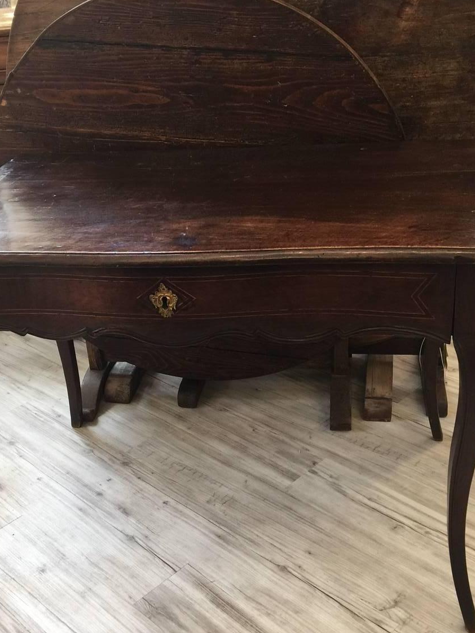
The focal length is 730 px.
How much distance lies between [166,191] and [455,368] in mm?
1132

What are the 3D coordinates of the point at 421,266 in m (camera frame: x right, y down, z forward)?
(0.25, -0.07, 1.03)

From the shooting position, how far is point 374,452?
5.79 ft

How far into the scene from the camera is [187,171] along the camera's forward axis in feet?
4.57

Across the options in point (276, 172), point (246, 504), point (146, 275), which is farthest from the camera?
point (246, 504)

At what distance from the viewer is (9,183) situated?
140 cm

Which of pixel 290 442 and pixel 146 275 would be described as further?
pixel 290 442

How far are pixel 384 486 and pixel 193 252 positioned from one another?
88 cm

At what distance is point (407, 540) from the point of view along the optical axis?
1.50 metres

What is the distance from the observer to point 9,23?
7.11ft

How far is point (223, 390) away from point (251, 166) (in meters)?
0.85

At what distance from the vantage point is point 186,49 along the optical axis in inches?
60.8

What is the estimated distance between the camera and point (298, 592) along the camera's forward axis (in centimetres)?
139

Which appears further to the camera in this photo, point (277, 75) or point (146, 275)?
point (277, 75)

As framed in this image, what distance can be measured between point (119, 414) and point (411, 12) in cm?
121

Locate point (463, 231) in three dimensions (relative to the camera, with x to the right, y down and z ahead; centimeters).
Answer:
(31, -11, 102)

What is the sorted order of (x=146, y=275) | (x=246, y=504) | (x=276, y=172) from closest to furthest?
(x=146, y=275) < (x=276, y=172) < (x=246, y=504)

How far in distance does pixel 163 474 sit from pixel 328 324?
791mm

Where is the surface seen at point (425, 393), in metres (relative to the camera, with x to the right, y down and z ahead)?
(0.47, 0.19, 1.83)

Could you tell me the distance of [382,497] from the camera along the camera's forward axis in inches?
63.8

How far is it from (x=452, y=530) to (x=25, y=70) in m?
1.30

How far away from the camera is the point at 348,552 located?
4.85ft

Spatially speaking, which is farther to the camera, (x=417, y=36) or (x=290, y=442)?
(x=290, y=442)
